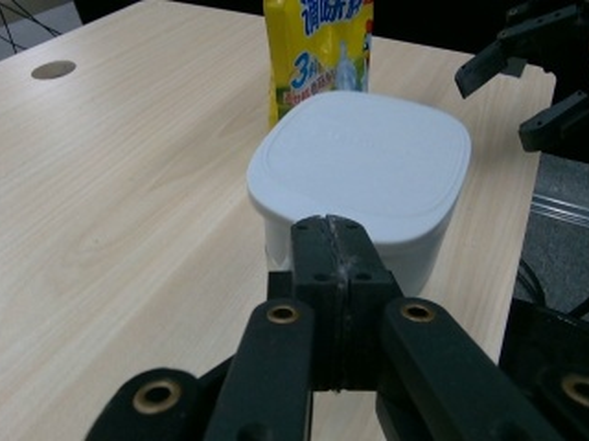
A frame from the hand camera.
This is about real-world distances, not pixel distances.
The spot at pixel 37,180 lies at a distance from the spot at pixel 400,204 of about 320 mm.
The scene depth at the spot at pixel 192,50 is 503 mm.
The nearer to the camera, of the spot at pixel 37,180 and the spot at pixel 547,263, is the spot at pixel 37,180.
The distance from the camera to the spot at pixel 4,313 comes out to 237 mm.
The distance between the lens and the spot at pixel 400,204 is 116 mm.
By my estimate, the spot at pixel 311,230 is 103 mm from the camera.
